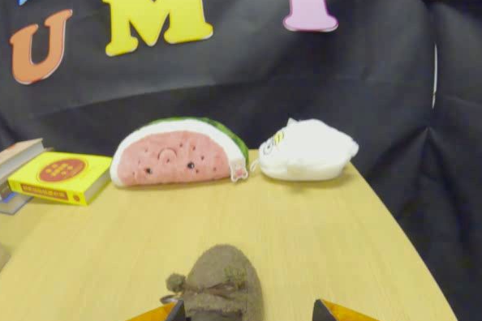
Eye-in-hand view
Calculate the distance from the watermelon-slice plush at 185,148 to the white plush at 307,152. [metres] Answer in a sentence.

Measured in 3D, the distance from the watermelon-slice plush at 185,148 to the white plush at 307,152 is 0.240 m.

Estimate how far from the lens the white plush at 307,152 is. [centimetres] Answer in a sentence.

The z-distance from the camera to the white plush at 307,152 is 48.5 cm.

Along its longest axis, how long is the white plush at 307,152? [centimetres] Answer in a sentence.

The object referred to as the white plush at 307,152 is roughly 20.0 cm long.

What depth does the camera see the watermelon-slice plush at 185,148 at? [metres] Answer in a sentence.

The camera sees the watermelon-slice plush at 185,148 at a depth of 0.505 m.

